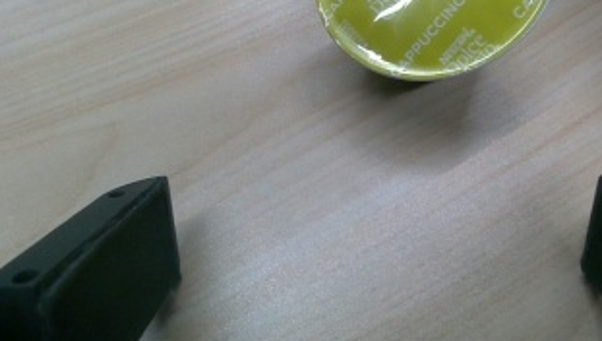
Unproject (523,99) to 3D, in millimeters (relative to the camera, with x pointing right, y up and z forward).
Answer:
(65, 21, 117)

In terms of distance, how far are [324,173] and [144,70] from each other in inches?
2.51

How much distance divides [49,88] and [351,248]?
0.326 ft

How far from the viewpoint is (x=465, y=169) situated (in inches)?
4.28

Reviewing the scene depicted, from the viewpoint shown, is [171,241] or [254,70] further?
[254,70]

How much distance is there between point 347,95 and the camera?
0.396ft

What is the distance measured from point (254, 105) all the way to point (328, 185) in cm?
3.2

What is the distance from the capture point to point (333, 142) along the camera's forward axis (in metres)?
0.115

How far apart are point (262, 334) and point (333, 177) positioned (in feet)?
0.137

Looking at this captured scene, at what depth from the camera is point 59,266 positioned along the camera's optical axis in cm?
6.0

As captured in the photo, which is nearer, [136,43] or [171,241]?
[171,241]

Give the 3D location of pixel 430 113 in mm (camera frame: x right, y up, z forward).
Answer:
(37, 16, 117)

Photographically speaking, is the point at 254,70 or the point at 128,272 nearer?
the point at 128,272

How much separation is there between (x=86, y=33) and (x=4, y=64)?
0.080ft

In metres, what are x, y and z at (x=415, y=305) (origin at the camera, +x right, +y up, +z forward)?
(0.026, -0.031, 0.095)

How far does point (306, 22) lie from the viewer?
0.440ft

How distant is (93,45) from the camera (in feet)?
0.441

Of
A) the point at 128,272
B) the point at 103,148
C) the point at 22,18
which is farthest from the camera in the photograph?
the point at 22,18

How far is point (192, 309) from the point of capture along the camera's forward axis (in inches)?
3.89

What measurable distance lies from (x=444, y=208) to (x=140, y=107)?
89 mm

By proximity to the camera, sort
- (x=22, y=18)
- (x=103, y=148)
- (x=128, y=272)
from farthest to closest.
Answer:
1. (x=22, y=18)
2. (x=103, y=148)
3. (x=128, y=272)

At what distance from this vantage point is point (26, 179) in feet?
0.380

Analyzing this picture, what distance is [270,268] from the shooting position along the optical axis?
101 millimetres
